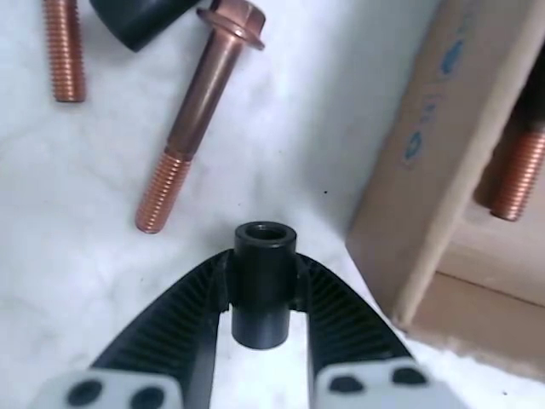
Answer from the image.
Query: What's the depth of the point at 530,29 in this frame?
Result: 7 centimeters.
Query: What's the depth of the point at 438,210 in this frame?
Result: 8 centimeters.
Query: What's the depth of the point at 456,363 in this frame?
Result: 15 centimeters.
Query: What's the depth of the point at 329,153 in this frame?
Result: 13 centimeters.
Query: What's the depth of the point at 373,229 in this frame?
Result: 12 centimeters.
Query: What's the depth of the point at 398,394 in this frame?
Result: 7 centimeters.
